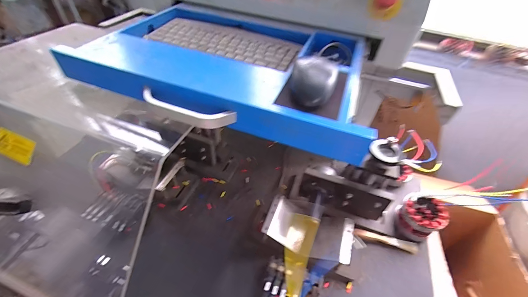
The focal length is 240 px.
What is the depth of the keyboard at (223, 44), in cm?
45.0
